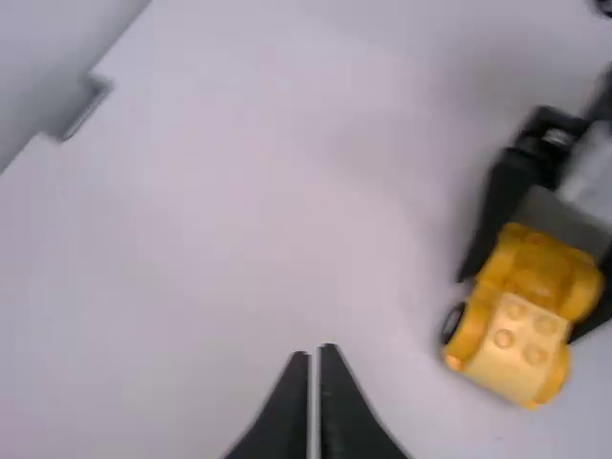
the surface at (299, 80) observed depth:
11.9 inches
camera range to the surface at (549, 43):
11.5 inches
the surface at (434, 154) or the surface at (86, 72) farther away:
the surface at (86, 72)
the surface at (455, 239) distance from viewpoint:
9.8 inches
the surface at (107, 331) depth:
9.8 inches
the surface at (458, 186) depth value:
10.2 inches
